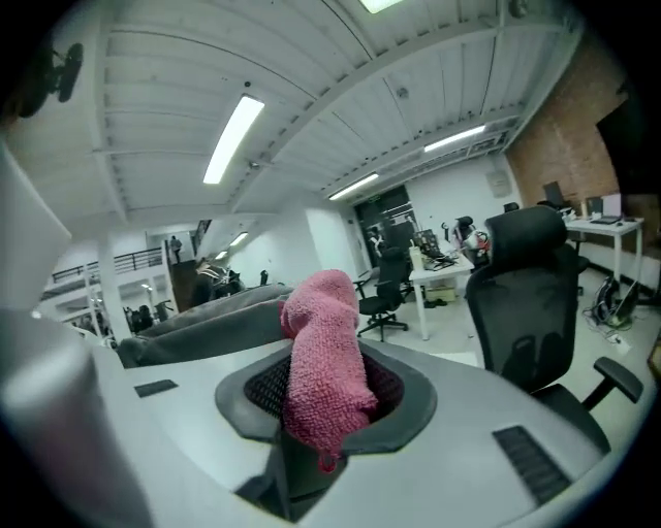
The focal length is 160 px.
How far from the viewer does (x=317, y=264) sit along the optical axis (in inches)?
141.09

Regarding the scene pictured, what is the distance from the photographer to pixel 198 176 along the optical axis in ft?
5.994

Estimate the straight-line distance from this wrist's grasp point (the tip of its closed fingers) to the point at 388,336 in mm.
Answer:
2152

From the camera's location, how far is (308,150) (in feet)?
7.306

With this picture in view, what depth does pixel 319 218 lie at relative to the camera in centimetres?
384.1

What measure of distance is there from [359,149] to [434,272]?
2.562 meters

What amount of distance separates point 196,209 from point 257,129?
212.8 cm

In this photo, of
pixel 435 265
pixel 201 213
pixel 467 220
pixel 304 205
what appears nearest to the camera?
pixel 435 265

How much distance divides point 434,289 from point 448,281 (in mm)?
264

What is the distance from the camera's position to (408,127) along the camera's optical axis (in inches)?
80.16

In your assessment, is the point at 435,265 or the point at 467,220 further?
the point at 467,220

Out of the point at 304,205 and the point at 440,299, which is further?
the point at 304,205

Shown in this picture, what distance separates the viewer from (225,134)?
1.013 m

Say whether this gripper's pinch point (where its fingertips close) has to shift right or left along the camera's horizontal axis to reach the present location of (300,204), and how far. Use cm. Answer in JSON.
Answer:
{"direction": "left", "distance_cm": 59.8}

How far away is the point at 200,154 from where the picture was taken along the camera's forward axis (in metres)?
1.452

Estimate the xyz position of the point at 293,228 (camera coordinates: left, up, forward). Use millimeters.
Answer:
(793, 829, 3785)

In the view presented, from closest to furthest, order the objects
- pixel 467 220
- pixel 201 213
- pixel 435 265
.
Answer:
pixel 435 265 < pixel 467 220 < pixel 201 213

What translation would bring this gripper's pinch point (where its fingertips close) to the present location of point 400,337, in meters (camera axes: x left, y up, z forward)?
(-0.947, -0.910, 1.641)

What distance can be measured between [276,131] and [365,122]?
4.290 ft

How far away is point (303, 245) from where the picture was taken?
371.9cm

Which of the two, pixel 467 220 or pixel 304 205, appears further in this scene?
pixel 304 205

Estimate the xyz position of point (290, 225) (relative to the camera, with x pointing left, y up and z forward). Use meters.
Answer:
(0.882, 0.919, 3.824)

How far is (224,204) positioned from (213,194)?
1.715 ft

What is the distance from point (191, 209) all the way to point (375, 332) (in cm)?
396.0

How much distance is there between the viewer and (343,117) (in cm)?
166.7

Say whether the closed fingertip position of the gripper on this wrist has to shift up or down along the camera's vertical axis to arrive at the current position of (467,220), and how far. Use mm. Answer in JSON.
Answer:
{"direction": "up", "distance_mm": 696}

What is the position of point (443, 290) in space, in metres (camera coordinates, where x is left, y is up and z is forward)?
(-1.823, -0.444, 2.061)
